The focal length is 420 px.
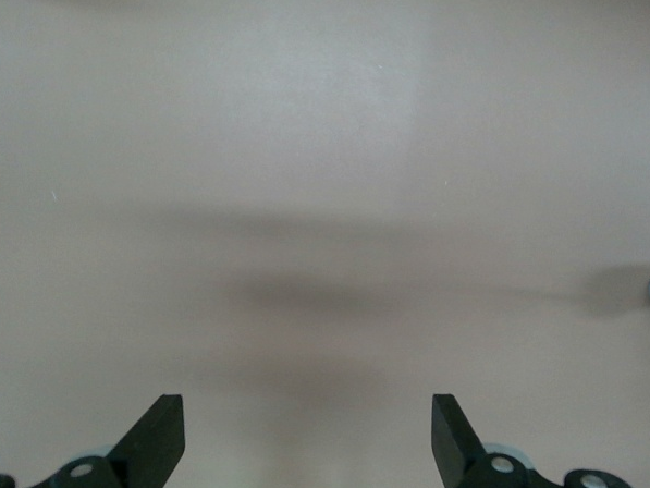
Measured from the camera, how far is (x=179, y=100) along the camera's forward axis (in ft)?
1.662

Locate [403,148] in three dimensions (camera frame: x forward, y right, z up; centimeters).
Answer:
(52.7, 9.8, 11.9)

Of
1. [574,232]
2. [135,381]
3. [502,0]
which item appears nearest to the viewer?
[502,0]

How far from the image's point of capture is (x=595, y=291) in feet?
1.905

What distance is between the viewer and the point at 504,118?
51.9 cm

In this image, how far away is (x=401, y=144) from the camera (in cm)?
52.5

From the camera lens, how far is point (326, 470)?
2.108 feet

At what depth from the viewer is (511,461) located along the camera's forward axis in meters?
0.104

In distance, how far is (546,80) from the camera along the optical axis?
50.8 centimetres

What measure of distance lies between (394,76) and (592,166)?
0.285 m

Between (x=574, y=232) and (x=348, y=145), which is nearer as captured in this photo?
(x=348, y=145)

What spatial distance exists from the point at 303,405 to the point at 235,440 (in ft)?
0.383

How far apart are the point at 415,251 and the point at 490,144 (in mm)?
165

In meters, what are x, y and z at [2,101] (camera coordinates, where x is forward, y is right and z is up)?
(0.501, -0.378, 0.167)

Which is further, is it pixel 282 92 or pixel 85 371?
pixel 85 371

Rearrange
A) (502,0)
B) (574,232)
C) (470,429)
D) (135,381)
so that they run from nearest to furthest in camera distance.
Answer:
(470,429)
(502,0)
(574,232)
(135,381)

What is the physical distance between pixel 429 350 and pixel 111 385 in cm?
45.1

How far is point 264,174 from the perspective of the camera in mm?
532

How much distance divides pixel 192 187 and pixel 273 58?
18.6cm

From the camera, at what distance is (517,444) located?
63.7 centimetres

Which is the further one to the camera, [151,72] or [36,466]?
[36,466]

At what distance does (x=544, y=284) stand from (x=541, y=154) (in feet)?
0.590

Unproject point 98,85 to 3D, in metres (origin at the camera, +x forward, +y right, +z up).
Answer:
(0.500, -0.267, 0.187)
